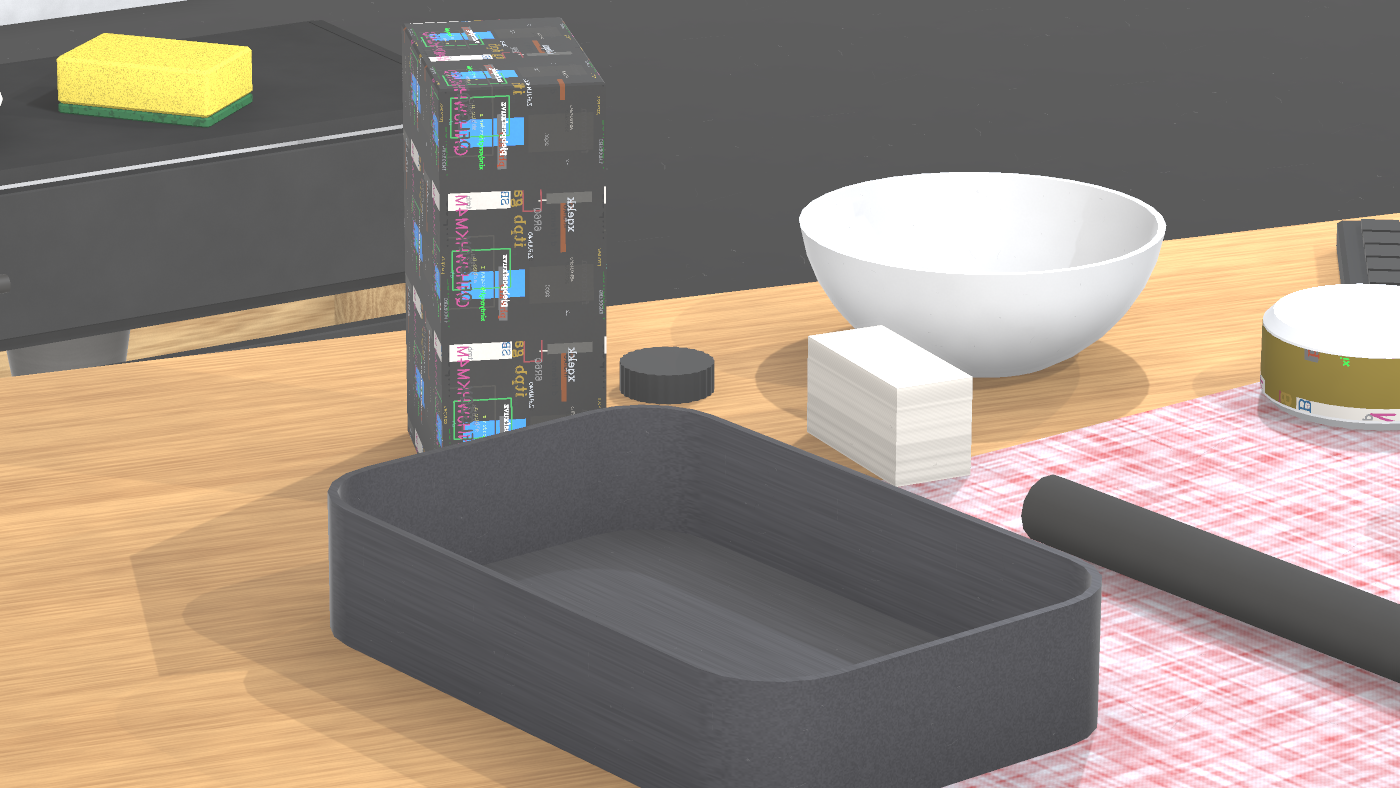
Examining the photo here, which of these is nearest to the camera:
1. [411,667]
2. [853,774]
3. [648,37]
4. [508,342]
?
[853,774]

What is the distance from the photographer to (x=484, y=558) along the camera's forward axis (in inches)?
70.81

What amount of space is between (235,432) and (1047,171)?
9.877 ft

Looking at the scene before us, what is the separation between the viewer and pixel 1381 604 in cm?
170.2

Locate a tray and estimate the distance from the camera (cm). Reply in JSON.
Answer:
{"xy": [719, 593], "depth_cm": 177.3}

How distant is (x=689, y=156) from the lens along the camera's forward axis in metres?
4.951

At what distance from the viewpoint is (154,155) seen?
3.049 meters

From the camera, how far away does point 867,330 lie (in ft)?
6.377

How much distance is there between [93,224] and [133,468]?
3.728 ft

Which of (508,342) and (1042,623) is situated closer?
(1042,623)

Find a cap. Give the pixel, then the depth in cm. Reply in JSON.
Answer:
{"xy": [667, 375], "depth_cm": 197.8}

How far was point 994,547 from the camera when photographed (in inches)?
67.00

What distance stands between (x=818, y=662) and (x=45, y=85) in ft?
5.129

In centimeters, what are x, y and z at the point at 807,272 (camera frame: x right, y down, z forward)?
(9.6, -10.9, 458.6)

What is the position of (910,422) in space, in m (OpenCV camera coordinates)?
(0.077, 0.010, 1.884)

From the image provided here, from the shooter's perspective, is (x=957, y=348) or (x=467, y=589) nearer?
(x=467, y=589)

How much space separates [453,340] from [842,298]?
0.220 meters

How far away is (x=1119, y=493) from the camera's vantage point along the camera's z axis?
1.883 m

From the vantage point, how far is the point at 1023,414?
6.469 feet
